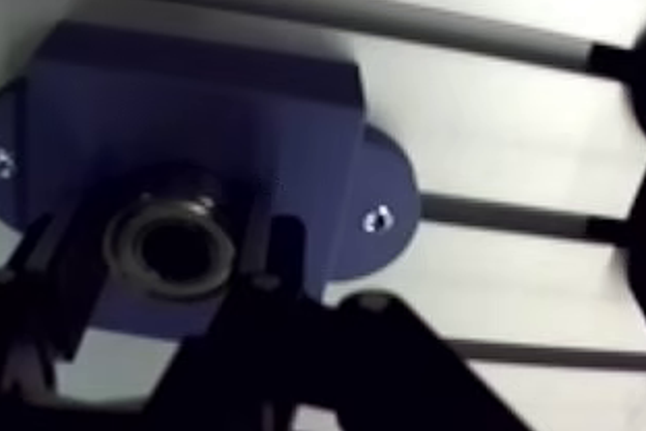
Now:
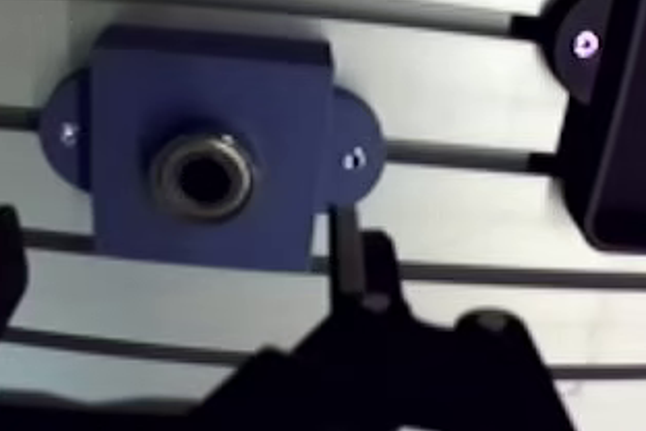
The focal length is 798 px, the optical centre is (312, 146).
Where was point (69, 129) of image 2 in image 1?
[3, 155]
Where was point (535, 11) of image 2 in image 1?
[626, 42]
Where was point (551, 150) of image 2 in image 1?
[623, 216]
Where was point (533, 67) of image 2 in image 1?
[614, 113]
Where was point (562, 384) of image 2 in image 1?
out of view
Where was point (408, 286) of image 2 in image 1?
hidden
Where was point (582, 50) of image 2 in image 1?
out of view
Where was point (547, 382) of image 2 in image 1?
on the gripper
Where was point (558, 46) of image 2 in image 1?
out of view
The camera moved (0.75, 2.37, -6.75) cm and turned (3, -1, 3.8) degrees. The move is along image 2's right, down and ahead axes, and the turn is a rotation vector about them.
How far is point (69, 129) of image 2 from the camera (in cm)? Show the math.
Same point in image 1: (3, 155)
Lens distortion: too large to triangulate
Estimated depth ≈ 26.2 cm
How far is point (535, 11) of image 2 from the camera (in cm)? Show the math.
Same point in image 1: (626, 42)
Lens distortion: too large to triangulate
Estimated depth ≈ 25.8 cm
